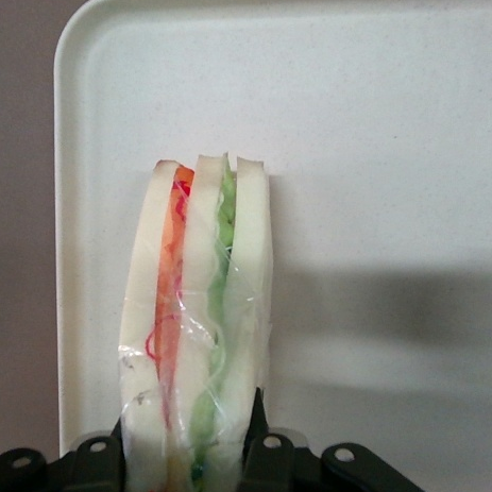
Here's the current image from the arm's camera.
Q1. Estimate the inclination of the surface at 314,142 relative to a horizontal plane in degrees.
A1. 2°.

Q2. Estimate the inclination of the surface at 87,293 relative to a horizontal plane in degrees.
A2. 23°.

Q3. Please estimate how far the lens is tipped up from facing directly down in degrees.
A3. 11°.

